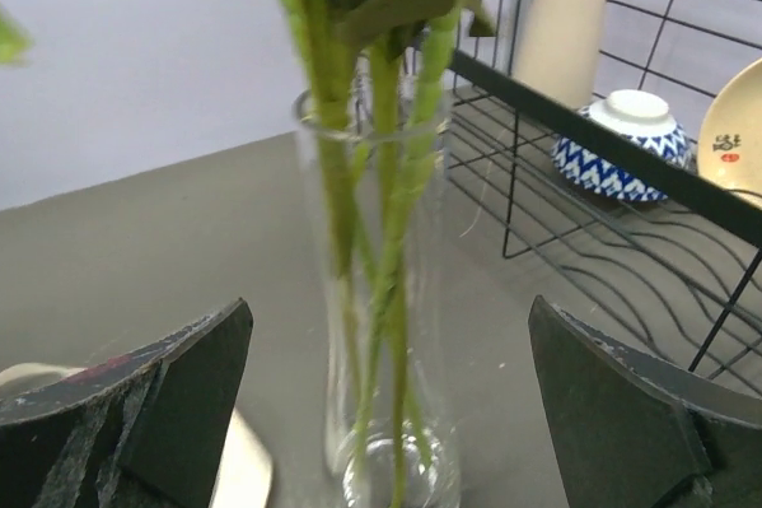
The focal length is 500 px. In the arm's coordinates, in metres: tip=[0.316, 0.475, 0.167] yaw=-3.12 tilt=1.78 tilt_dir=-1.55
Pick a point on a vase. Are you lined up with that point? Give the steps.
Vase: at (391, 489)
Where the gripper would land if lowered vertically: (390, 312)
Gap right in the image ~ 0.000 m
Gap up in the image ~ -0.001 m
Image right, in the arm's axes = (cos(yaw), sin(yaw)) = (cos(-3.12), sin(-3.12)) = (-1.000, -0.022)
Image up, in the arm's axes = (-sin(yaw), cos(yaw)) = (0.022, -1.000)
Move = gap right * image right + gap up * image up = 0.000 * (-1.000, -0.022) + (-0.001) * (0.022, -1.000) = (0.000, 0.001) m
New position = tip + move = (0.316, 0.475) + (0.000, 0.001) = (0.316, 0.476) m
Length of the move = sqrt(0.000**2 + 0.001**2) = 0.001 m
Lined up (within 0.02 m)? 0.001 < 0.02, so yes
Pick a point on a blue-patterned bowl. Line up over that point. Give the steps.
Blue-patterned bowl: at (636, 113)
Where the gripper would land if lowered vertically: (390, 312)
Gap right in the image ~ 0.192 m
Gap up in the image ~ 0.269 m
Image right, in the arm's axes = (cos(yaw), sin(yaw)) = (cos(-3.12), sin(-3.12)) = (-1.000, -0.022)
Image up, in the arm's axes = (-sin(yaw), cos(yaw)) = (0.022, -1.000)
Move = gap right * image right + gap up * image up = 0.192 * (-1.000, -0.022) + 0.269 * (0.022, -1.000) = (-0.186, -0.273) m
New position = tip + move = (0.316, 0.475) + (-0.186, -0.273) = (0.130, 0.202) m
Length of the move = sqrt((-0.186)**2 + (-0.273)**2) = 0.330 m
Lined up to begin with (within 0.02 m)? 0.330 >= 0.02, so no
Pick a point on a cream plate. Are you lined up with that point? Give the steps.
Cream plate: at (755, 133)
Where the gripper would land if lowered vertically: (390, 312)
Gap right in the image ~ 0.287 m
Gap up in the image ~ 0.257 m
Image right, in the arm's axes = (cos(yaw), sin(yaw)) = (cos(-3.12), sin(-3.12)) = (-1.000, -0.022)
Image up, in the arm's axes = (-sin(yaw), cos(yaw)) = (0.022, -1.000)
Move = gap right * image right + gap up * image up = 0.287 * (-1.000, -0.022) + 0.257 * (0.022, -1.000) = (-0.281, -0.263) m
New position = tip + move = (0.316, 0.475) + (-0.281, -0.263) = (0.035, 0.212) m
Length of the move = sqrt((-0.281)**2 + (-0.263)**2) = 0.385 m
Lined up (within 0.02 m)? 0.385 >= 0.02, so no
